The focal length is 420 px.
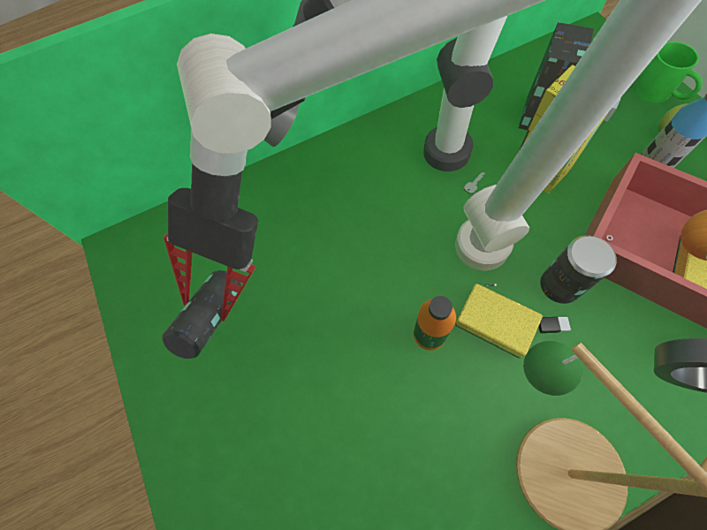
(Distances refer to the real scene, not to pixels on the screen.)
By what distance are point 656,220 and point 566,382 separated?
49.4 centimetres

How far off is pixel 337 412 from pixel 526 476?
0.279 metres

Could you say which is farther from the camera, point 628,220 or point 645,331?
point 628,220

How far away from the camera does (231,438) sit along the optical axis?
0.634 meters

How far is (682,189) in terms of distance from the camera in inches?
27.62

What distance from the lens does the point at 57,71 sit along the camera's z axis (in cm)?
54.2

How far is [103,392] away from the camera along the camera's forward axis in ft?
5.254

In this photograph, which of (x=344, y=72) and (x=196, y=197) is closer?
(x=344, y=72)

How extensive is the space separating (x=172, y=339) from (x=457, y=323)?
421 millimetres

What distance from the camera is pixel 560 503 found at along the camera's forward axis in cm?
56.2

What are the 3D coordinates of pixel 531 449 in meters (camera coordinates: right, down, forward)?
(0.252, 0.261, 0.591)

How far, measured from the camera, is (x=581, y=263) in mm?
585

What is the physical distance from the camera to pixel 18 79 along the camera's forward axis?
0.530 metres

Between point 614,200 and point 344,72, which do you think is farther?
point 614,200

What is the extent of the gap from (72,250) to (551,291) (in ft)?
6.512

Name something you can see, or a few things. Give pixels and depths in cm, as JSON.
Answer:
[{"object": "can", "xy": [578, 268], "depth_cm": 58.5}, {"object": "bottle", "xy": [434, 322], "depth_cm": 56.5}, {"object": "mug", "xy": [667, 77], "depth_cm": 79.2}, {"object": "ball", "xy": [552, 368], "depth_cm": 41.7}]

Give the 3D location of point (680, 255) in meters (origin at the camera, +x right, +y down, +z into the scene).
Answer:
(0.541, -0.015, 0.692)

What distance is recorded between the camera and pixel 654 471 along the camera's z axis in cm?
58.2
